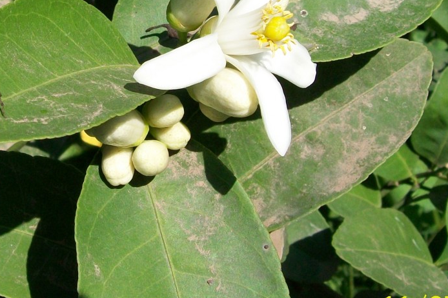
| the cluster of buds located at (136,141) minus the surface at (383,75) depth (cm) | -3.1 |
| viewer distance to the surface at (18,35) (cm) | 18.3 |
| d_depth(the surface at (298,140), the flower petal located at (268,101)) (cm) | 3.2 |
